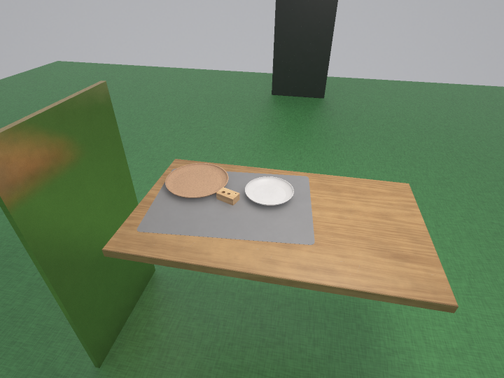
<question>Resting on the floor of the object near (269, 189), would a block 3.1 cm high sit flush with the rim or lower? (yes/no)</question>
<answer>No.</answer>
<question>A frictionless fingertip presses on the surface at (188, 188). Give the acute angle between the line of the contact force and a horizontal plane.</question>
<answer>90°.</answer>
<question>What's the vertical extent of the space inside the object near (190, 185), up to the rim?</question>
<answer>1.3 cm.</answer>
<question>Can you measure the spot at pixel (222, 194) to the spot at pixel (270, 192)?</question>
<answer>16.7 cm.</answer>
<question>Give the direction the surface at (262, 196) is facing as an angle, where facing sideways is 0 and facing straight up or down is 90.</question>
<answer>90°.</answer>
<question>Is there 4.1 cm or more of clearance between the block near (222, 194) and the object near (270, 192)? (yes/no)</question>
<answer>No.</answer>
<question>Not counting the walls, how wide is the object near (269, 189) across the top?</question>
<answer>16.1 cm.</answer>
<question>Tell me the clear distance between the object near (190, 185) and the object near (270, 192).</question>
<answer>6.9 cm.</answer>
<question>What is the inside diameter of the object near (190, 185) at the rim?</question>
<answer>21.5 cm.</answer>
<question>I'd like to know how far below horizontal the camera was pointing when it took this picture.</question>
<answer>35°.</answer>
